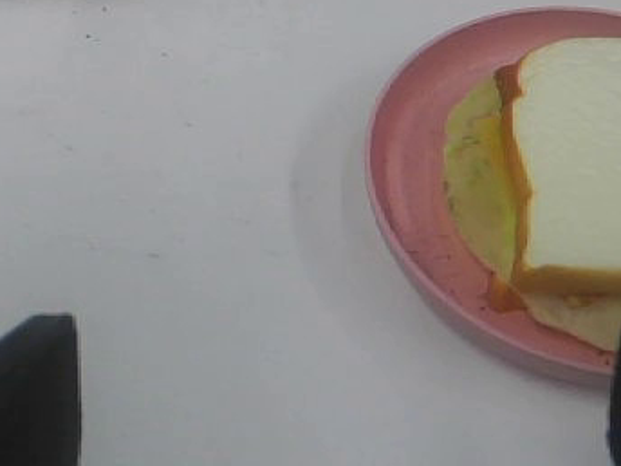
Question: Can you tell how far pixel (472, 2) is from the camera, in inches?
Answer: Pixel (472, 2) sits about 20.2 inches away.

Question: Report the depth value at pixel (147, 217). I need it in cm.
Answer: Looks like 43.3 centimetres.

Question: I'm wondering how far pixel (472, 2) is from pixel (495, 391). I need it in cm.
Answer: The distance is about 24.1 centimetres.

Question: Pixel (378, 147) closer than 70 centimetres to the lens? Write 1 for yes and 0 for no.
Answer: 1

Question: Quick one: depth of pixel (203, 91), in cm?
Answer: I'd estimate 47.8 centimetres.

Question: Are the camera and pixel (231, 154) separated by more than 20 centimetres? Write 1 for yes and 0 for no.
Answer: 1

